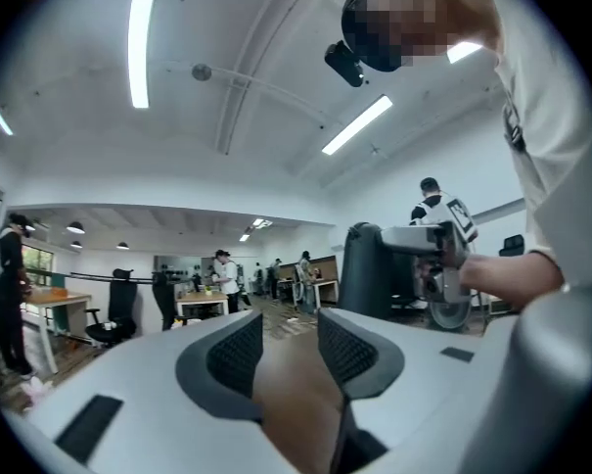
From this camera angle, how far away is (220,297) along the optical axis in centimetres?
219.5

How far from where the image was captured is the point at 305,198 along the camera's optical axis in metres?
3.360

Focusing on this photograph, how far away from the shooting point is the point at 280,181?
10.080 ft

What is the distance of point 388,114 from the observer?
1.777 meters

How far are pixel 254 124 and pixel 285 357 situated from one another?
297.6 cm

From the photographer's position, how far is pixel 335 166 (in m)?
3.225

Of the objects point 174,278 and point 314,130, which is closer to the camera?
point 314,130

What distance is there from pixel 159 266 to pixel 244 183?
173.06 inches

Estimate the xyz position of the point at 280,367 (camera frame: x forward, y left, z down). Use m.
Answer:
(0.415, 0.050, 0.458)

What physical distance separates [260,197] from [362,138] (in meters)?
2.247

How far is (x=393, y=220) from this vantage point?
264.8cm

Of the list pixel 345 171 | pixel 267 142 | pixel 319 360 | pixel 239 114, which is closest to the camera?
pixel 319 360

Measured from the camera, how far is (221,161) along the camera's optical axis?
2.434m

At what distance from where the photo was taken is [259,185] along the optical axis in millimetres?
2786

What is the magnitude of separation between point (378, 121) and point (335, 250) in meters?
2.996

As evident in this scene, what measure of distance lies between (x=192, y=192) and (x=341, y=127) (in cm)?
282.9

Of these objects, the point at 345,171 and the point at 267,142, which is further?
the point at 345,171

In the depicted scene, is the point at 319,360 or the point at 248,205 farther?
the point at 248,205

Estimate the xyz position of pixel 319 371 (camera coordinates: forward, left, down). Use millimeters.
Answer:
(380, -80, 438)

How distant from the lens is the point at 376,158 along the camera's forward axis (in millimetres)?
2655

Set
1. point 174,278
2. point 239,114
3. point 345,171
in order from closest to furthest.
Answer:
point 239,114, point 345,171, point 174,278

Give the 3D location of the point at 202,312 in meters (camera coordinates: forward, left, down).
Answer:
(3.178, 2.423, 1.987)

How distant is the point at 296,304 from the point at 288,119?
4600 millimetres
